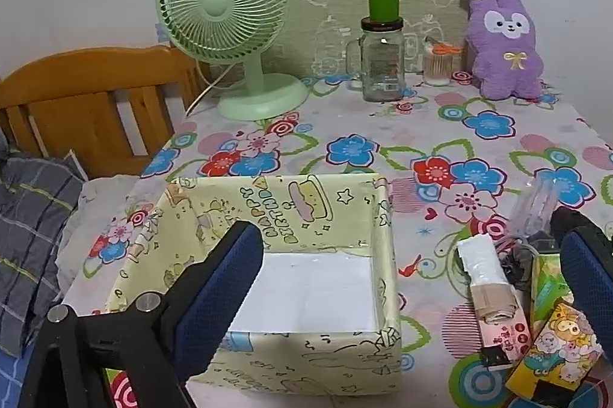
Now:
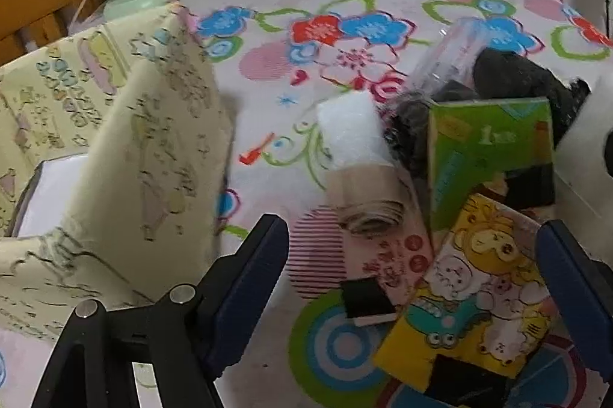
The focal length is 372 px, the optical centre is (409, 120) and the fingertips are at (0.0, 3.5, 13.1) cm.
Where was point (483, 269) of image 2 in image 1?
[563, 338]
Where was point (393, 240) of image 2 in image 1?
[509, 326]
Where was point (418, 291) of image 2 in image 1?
[530, 349]
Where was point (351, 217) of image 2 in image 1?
[488, 314]
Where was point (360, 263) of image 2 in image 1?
[491, 338]
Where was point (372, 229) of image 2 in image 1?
[499, 320]
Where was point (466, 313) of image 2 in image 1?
[554, 359]
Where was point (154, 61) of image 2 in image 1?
[390, 227]
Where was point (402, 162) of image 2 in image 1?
[511, 281]
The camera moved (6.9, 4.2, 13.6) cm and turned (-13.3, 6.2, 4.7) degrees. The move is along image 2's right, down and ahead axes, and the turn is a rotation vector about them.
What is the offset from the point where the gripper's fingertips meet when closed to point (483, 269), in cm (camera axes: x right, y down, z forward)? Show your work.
In image 1: (563, 338)
Lens distortion: too large to triangulate
Depth by eye ≈ 12.0 cm
Right of the camera ≈ 2.6 cm
Down from the camera ≈ 5.2 cm
From the fingertips = (right, down, depth) - fingertips = (2.6, 5.2, 12.0) - (0.0, 3.5, 13.1) = (2.6, 1.7, -1.1) cm
Would closing now pinch that exact spot? maybe
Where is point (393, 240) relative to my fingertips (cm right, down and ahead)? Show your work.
In image 1: (509, 326)
Lens distortion: too large to triangulate
Depth by eye ≈ 16.5 cm
Right of the camera ≈ -0.8 cm
Down from the camera ≈ 5.5 cm
From the fingertips = (right, down, depth) - fingertips = (-0.8, 5.5, 16.5) - (0.0, 3.5, 13.1) = (-0.8, 2.0, 3.4) cm
Would closing now pinch that exact spot? no
